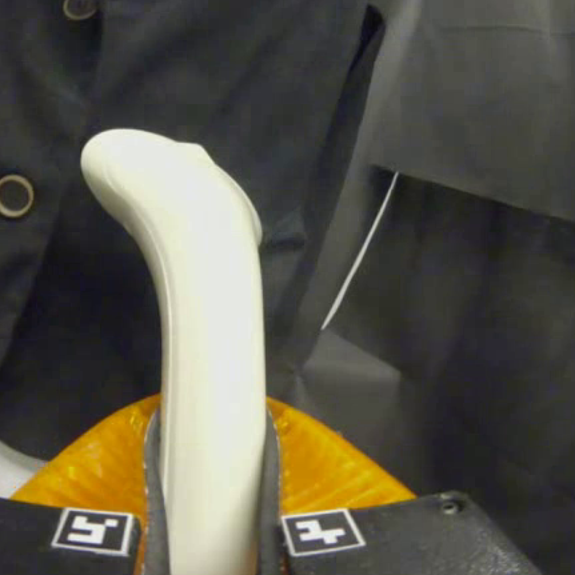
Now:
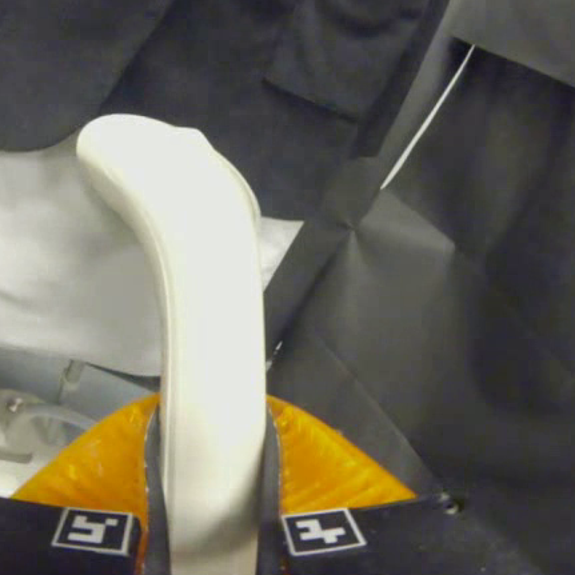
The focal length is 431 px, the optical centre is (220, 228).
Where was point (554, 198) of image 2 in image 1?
[494, 319]
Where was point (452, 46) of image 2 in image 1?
[373, 176]
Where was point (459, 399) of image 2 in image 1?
hidden
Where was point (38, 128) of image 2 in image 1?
out of view
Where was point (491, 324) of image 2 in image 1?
[446, 445]
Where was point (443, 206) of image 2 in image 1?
[384, 339]
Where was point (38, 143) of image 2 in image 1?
out of view
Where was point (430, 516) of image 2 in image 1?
on the gripper
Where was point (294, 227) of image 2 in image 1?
hidden
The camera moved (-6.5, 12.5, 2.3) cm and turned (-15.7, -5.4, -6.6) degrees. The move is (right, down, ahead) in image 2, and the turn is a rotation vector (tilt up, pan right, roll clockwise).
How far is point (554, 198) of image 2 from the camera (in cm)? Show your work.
In image 1: (494, 319)
Lens distortion: too large to triangulate
Depth ≈ 55.8 cm
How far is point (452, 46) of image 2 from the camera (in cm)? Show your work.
In image 1: (373, 176)
Lens distortion: too large to triangulate
Depth ≈ 68.9 cm
